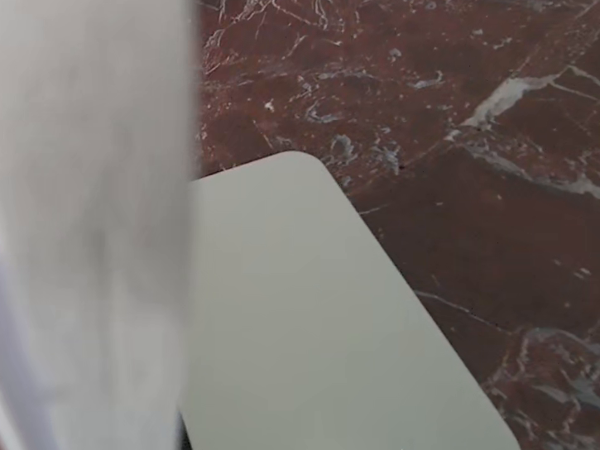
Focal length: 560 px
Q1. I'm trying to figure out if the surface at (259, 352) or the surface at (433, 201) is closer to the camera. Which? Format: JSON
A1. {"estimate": "surface at (259, 352)"}

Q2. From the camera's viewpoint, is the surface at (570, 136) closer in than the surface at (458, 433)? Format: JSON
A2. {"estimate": false}

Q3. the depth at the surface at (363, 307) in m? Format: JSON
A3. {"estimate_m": 0.240}

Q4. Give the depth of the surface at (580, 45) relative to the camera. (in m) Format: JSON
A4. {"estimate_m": 0.304}

